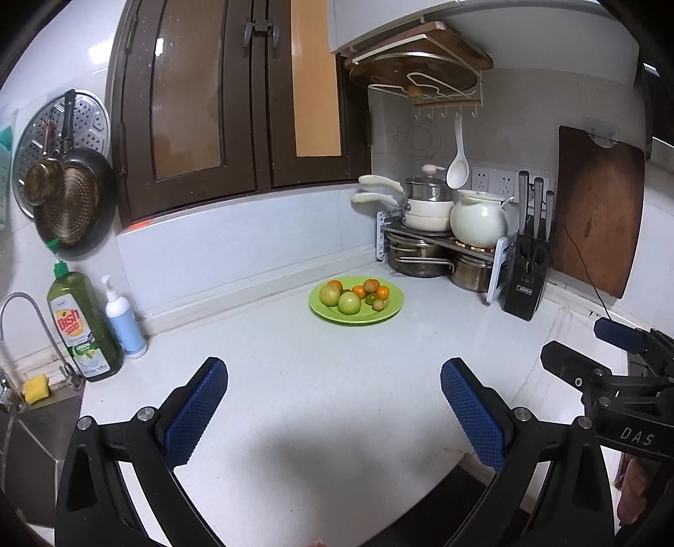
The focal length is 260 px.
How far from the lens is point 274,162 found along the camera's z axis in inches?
24.85

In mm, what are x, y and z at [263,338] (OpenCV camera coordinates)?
(-143, 110, 503)

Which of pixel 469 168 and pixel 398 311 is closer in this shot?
pixel 398 311

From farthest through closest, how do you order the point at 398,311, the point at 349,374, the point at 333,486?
the point at 398,311, the point at 349,374, the point at 333,486

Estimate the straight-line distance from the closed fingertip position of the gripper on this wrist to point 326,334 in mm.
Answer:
388

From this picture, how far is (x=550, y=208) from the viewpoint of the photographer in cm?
34.8

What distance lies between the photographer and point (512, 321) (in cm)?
49.8

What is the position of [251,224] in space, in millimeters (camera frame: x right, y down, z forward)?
(-200, -147, 593)

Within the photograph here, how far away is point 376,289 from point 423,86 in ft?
1.737

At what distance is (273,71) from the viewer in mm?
511

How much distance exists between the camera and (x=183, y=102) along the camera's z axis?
439mm

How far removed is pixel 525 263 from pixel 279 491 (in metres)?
0.621

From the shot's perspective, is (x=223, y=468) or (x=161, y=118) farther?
(x=161, y=118)

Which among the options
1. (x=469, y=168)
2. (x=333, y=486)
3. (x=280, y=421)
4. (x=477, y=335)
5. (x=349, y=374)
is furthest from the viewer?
(x=469, y=168)

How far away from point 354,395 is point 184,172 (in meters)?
0.620

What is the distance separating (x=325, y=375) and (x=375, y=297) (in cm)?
24.5

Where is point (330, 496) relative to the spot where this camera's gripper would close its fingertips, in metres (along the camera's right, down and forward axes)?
(-0.004, 0.205, 0.090)

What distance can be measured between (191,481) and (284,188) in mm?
692

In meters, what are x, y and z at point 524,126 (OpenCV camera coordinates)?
(0.533, -0.444, 0.473)

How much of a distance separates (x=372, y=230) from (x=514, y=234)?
0.448 meters

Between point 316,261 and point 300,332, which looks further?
point 316,261

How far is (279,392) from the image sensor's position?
0.374 metres

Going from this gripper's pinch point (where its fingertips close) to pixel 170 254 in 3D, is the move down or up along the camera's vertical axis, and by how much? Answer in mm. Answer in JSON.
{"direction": "up", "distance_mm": 104}

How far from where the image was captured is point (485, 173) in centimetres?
63.5

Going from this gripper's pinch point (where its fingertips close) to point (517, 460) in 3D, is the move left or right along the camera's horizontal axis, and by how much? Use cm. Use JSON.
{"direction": "right", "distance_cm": 5.0}

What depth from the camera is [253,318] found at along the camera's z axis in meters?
0.576

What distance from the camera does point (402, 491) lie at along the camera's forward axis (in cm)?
21.8
